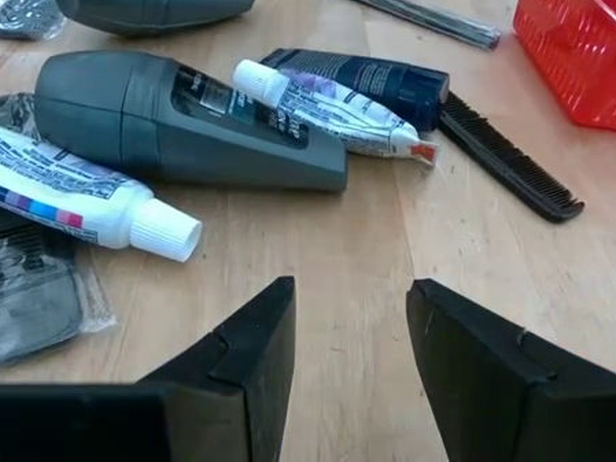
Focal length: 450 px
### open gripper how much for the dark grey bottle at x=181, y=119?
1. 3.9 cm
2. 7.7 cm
1. 3.9 cm

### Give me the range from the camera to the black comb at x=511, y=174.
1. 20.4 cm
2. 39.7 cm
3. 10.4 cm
1. 20.4 cm

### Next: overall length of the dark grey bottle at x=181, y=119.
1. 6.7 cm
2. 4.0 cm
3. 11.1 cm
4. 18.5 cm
3. 11.1 cm

